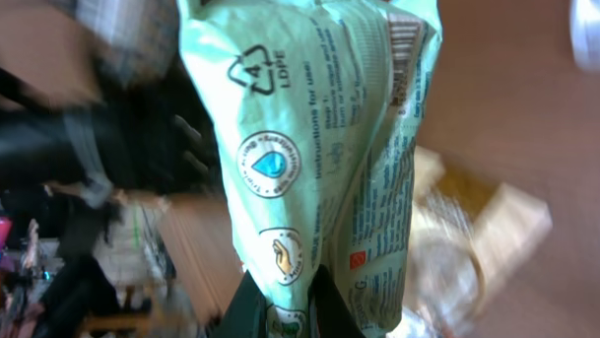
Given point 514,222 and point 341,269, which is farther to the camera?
point 514,222

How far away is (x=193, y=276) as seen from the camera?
72.5cm

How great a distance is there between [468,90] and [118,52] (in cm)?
37.6

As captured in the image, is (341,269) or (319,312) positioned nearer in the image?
(319,312)

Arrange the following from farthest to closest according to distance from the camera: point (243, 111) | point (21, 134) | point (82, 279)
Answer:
point (82, 279) → point (21, 134) → point (243, 111)

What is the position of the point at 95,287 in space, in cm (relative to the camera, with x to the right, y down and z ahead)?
(-107.5, 62.1, 166.4)

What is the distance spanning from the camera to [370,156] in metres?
0.089

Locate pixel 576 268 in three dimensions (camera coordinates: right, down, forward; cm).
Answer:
(24.7, 8.9, 28.5)

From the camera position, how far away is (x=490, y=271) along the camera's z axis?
32.0 cm

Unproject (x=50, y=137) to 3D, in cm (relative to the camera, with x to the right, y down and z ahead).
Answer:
(-15.0, -1.9, 18.9)

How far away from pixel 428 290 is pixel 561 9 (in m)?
0.337

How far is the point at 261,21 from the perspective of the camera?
6.6 centimetres

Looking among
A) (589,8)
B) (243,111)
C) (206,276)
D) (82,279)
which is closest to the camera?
(243,111)

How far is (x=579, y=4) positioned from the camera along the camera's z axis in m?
0.277

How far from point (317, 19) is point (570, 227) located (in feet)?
1.127

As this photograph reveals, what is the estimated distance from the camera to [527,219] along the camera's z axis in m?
0.310

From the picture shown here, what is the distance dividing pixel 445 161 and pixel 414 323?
0.189 meters

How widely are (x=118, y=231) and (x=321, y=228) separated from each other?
386.3 centimetres

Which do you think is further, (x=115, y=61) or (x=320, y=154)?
(x=115, y=61)

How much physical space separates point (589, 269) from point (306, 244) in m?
0.336

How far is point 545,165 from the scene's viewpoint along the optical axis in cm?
32.0

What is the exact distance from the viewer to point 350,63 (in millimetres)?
73

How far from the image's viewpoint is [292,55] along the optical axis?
0.213 feet
